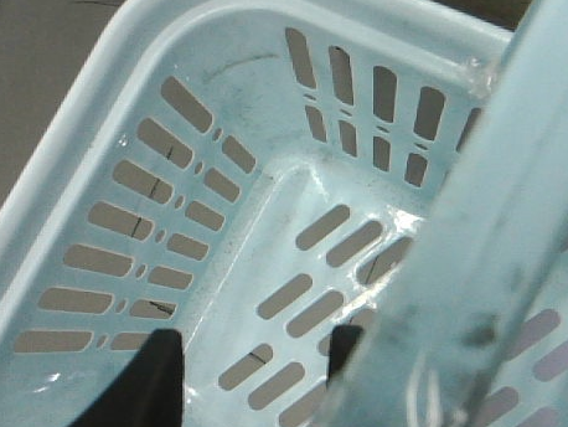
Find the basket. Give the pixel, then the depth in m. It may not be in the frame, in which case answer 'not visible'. x=39, y=194, 0.196 meters
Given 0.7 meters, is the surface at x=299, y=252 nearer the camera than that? Yes.
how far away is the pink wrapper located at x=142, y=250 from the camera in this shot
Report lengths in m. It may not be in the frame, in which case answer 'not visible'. not visible
